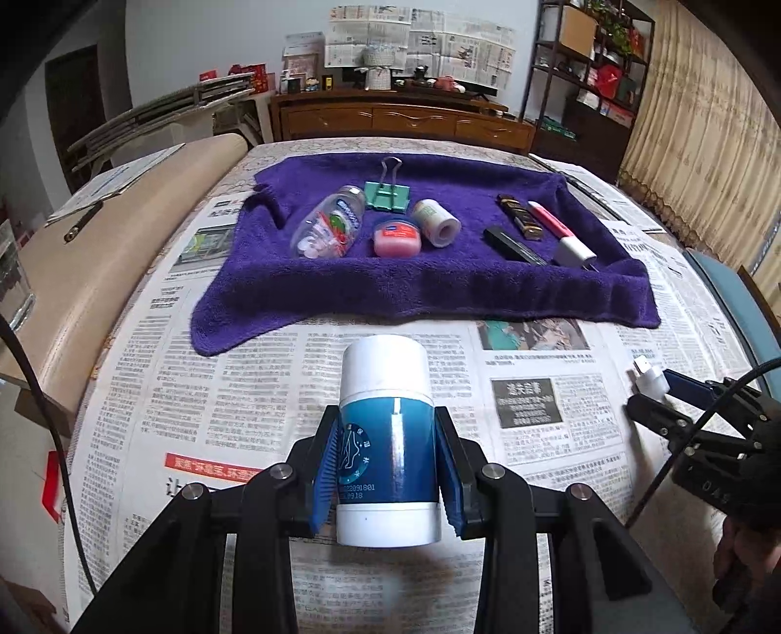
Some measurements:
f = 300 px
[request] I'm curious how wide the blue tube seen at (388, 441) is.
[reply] 3.3 cm
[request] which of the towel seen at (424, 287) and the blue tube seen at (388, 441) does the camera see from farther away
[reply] the towel
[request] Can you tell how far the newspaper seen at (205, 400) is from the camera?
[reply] 14.6 cm
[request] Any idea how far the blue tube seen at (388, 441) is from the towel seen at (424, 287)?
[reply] 10.6 cm
